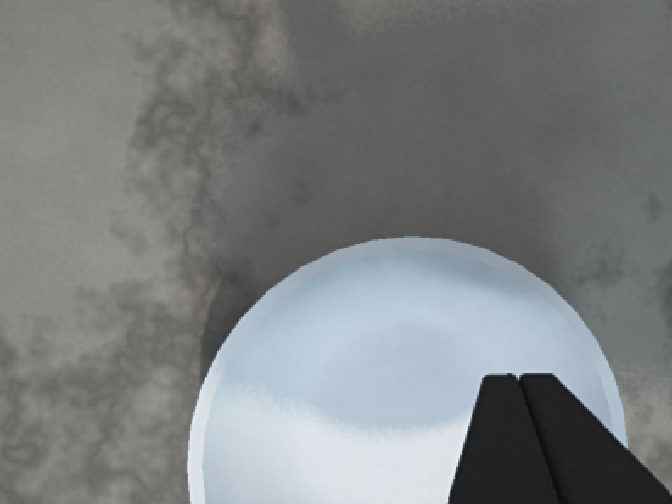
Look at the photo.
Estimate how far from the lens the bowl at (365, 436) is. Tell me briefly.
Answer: 0.129m, roughly.
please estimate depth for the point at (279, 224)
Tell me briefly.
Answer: Depth: 0.133m.
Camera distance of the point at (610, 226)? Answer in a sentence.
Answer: That's 0.130m.
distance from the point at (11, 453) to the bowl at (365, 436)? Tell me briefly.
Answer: About 0.087m.
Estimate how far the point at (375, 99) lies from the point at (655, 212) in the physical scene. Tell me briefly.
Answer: 0.082m or so.
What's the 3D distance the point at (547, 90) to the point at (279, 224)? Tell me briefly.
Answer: approx 0.080m
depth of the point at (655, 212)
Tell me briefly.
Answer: 0.130m.
